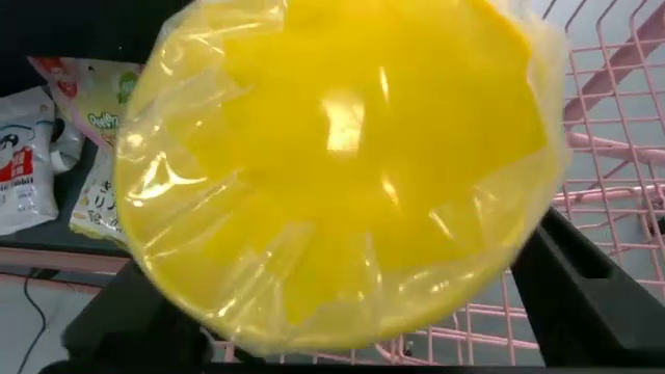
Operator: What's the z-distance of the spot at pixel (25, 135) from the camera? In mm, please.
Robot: Approximately 517 millimeters.
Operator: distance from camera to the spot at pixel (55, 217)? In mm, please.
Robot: That's 500 millimeters.
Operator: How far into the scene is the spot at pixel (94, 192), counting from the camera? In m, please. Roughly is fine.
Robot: Looks like 0.46 meters.
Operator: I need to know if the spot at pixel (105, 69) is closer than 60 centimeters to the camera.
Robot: yes
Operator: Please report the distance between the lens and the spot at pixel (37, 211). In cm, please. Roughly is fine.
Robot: Looks like 50 centimeters.
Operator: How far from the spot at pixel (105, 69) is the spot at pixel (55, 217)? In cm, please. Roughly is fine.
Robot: My estimate is 34 centimeters.
